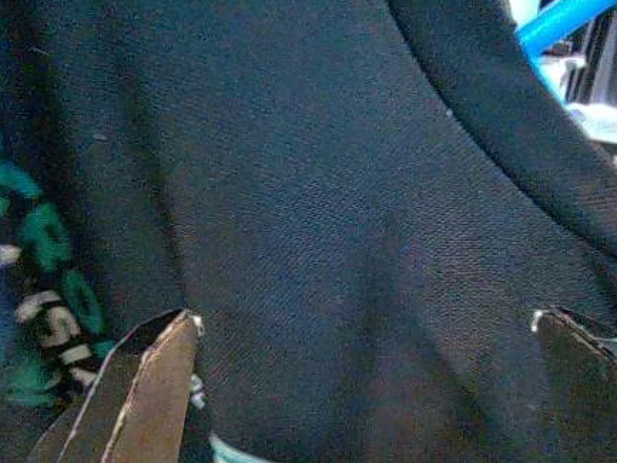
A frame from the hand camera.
the surface at x=67, y=137 camera distance (centimetres)	14.2
nearest to cam (the surface at x=379, y=126|the surface at x=351, y=375)	surface at x=379, y=126
the surface at x=378, y=120 depth (centimetres)	12.2
measured distance the surface at x=378, y=120 to the surface at x=67, y=137 (centimetres)	7.5
measured depth of the surface at x=223, y=163 (centimetres)	13.1
the surface at x=322, y=247 camera depth (centimetres)	13.2
depth at the surface at x=89, y=30 (centimetres)	13.2
